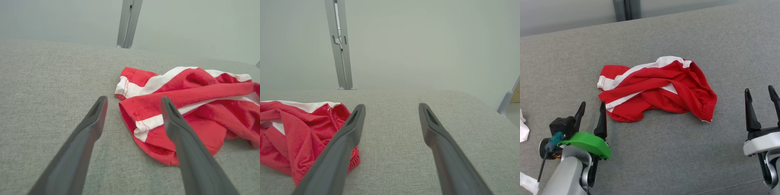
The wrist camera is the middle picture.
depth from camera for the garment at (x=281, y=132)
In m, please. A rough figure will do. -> 0.18 m.
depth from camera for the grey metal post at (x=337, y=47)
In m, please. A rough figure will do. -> 0.63 m.
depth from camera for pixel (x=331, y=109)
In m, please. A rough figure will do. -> 0.24 m.
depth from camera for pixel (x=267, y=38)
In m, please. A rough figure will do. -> 0.59 m.
